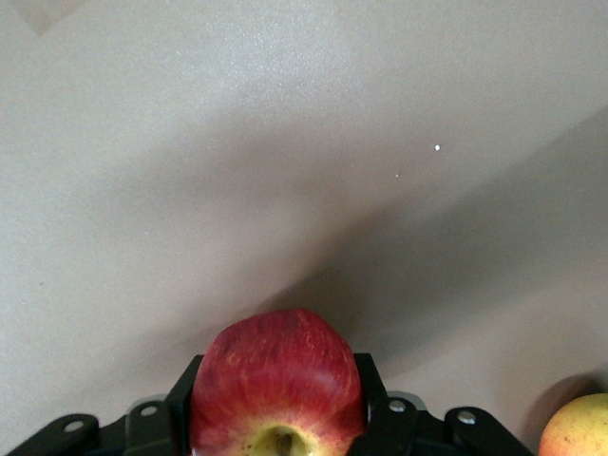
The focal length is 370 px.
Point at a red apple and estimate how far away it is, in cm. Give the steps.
Location: (275, 375)
Edges: (195, 382), (360, 382)
Size in the image = 360 - 195 = 165 px
Real size ~ 5.7 cm
Depth = focal length * real size / size in the image = 370 * 5.7 / 165 = 12.8 cm
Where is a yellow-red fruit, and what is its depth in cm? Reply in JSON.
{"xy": [576, 429], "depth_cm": 17.1}
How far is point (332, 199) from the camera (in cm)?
15.7
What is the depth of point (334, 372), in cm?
12.3
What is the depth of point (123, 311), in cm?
16.6
